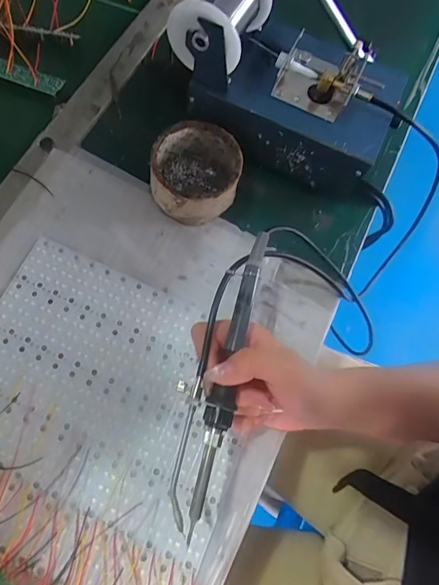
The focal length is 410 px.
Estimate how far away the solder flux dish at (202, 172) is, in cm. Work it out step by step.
Edge pixels: (196, 120), (196, 226)
Physical size ≈ 10.0 cm
Size in pixels = 226 - 120 = 106 px
Depth = focal length * physical size / size in pixels = 410 * 10.0 / 106 = 38.7 cm
